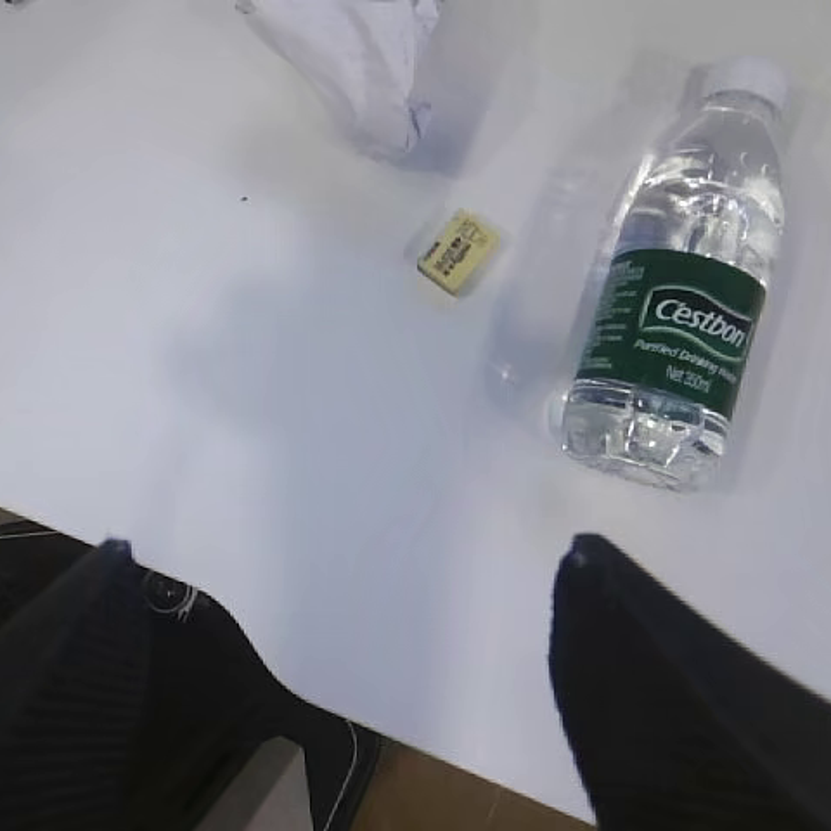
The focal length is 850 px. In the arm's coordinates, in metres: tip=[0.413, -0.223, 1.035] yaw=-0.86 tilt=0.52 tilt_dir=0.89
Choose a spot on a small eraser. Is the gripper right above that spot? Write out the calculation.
Small eraser: pixel (456, 253)
Going straight down, the gripper lands at: (391, 489)
Offset right in the image ≈ 0.030 m
Offset up in the image ≈ 0.102 m
Image right, in the arm's axes = (cos(yaw), sin(yaw)) = (cos(-0.86), sin(-0.86)) = (0.652, -0.758)
Image up, in the arm's axes = (-sin(yaw), cos(yaw)) = (0.758, 0.652)
Move = offset right × image right + offset up × image up = 0.030 × (0.652, -0.758) + 0.102 × (0.758, 0.652) = (0.097, 0.044) m
Goal = tip + move = (0.413, -0.223) + (0.097, 0.044) = (0.510, -0.179) m
Distance to move = √(0.097² + 0.044²) = 0.107 m
Lined up (within 0.02 m)? 0.107 ≥ 0.02, so no
